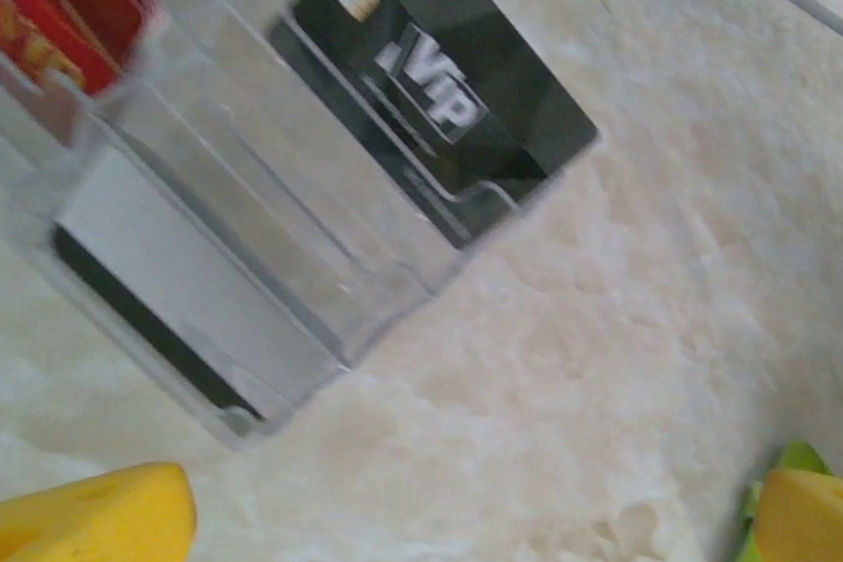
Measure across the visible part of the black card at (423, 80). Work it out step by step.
Actual size: about 5.2 cm
Endpoints: (359, 139), (499, 13)
Apparent size = sqrt((499 - 359)^2 + (139 - 13)^2) = 188 px
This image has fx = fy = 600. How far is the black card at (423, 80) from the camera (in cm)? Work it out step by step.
Depth = focal length * actual size / apparent size = 600 * 5.2 / 188 = 16.6 cm
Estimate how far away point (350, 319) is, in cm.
23.0
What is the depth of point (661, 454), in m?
0.297
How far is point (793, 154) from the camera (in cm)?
44.6
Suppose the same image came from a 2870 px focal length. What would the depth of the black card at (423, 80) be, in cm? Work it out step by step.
Depth = focal length * actual size / apparent size = 2870 * 5.2 / 188 = 79.4 cm
